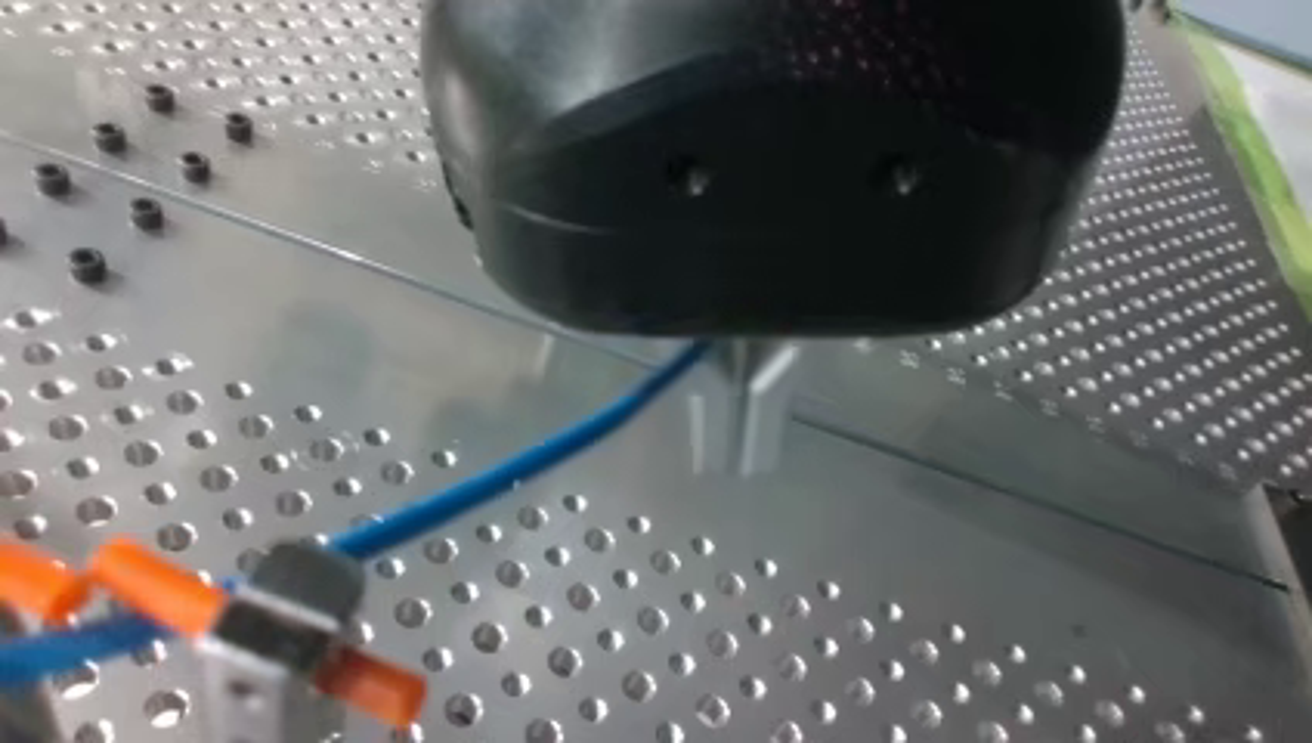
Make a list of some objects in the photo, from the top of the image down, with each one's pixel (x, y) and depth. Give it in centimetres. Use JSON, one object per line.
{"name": "black screw", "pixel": [159, 97], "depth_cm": 34.1}
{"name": "black screw", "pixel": [239, 128], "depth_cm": 34.2}
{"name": "black screw", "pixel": [109, 137], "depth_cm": 31.9}
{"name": "black screw", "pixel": [193, 165], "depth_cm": 32.2}
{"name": "black screw", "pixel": [54, 181], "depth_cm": 29.8}
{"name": "black screw", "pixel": [143, 212], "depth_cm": 30.0}
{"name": "black screw", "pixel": [85, 264], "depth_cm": 27.8}

